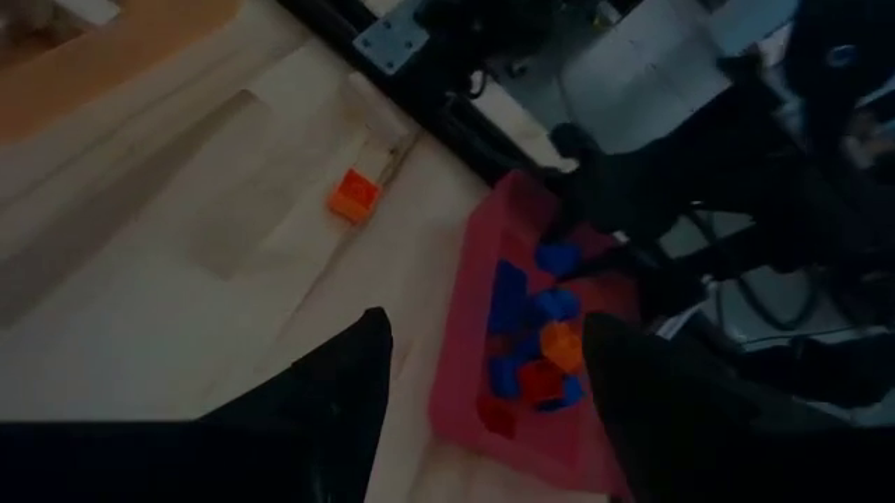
Euclidean distance, fingertips → the small blue block @ (557, 257)? I need it in cm. A rough figure will do.
About 31 cm

